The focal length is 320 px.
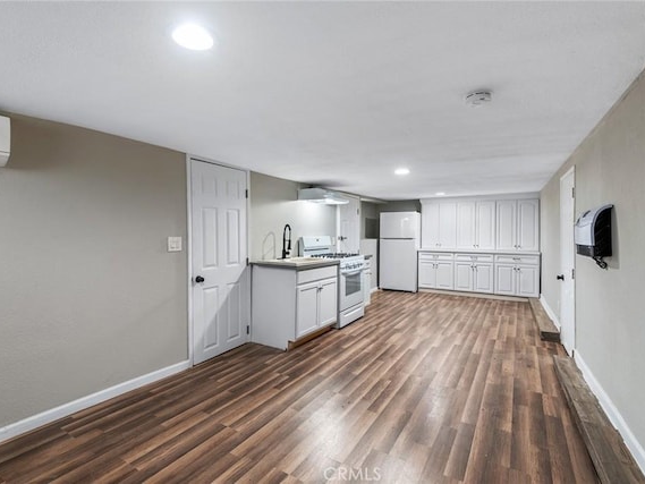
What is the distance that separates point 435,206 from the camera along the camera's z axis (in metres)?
7.34

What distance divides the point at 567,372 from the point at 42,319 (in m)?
4.29

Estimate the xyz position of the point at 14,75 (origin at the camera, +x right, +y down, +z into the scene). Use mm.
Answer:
(-1566, -846, 1633)

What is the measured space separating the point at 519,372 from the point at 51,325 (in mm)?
4012

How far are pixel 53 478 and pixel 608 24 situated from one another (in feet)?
11.2

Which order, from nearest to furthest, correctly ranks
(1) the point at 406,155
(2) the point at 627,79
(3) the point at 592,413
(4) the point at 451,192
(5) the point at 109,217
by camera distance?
(2) the point at 627,79 → (3) the point at 592,413 → (5) the point at 109,217 → (1) the point at 406,155 → (4) the point at 451,192

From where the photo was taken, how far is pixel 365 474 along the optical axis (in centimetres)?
180

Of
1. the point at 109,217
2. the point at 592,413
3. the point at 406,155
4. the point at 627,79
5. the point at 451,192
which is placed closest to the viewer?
the point at 627,79

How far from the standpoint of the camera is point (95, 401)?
2.55 meters

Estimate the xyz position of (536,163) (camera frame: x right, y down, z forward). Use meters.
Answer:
(2.42, -0.89, 3.65)

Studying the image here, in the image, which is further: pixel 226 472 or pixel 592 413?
pixel 592 413

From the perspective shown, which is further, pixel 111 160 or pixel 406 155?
pixel 406 155

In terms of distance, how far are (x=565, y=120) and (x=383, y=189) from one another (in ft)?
11.9

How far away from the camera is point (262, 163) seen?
366 centimetres

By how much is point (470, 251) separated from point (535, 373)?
13.1ft

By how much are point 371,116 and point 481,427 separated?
7.46 ft

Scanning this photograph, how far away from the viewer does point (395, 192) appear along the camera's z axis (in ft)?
20.3

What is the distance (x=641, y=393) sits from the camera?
169 cm

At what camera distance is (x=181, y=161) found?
319 cm

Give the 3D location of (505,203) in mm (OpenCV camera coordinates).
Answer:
(3705, -784, 6550)

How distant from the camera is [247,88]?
1779mm

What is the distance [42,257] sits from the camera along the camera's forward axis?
228cm

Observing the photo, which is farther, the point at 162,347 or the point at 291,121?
the point at 162,347
